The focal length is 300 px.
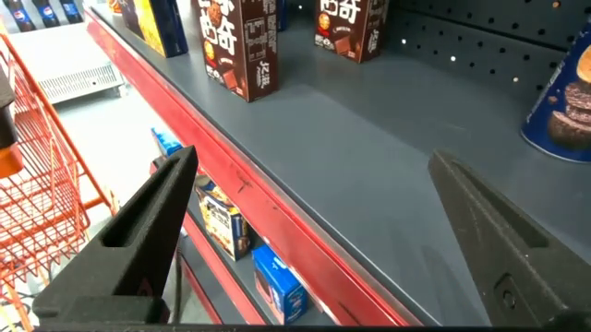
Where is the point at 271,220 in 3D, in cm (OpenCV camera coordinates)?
(-2.0, 4.9, 26.2)

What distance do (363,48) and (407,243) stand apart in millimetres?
290

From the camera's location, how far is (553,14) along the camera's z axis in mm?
304

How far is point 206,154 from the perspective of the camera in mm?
328

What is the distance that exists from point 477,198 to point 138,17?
50.1cm

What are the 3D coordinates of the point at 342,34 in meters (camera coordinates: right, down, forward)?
(0.065, -0.179, 0.421)

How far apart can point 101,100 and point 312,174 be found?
6.160 ft

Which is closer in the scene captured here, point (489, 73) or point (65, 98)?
point (489, 73)

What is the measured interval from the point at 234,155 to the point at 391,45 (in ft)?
1.01

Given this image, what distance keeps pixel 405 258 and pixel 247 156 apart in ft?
0.53

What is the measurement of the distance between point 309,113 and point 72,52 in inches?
71.48

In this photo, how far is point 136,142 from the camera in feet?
4.88

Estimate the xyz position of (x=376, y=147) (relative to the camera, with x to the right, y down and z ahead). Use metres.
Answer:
(0.077, -0.016, 0.290)

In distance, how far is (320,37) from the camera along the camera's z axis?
451 millimetres

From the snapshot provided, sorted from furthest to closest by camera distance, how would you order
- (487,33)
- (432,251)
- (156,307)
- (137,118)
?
1. (137,118)
2. (487,33)
3. (432,251)
4. (156,307)

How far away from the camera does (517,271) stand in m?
0.07

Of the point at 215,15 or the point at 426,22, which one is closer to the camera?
the point at 215,15

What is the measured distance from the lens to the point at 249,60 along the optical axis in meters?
0.32

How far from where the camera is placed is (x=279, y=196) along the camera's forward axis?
0.25m

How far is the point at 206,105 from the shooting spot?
0.34 meters

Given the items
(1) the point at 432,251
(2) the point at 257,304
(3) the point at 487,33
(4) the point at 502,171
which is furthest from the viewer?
(2) the point at 257,304

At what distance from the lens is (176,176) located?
0.335 ft

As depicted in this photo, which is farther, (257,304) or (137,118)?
(137,118)
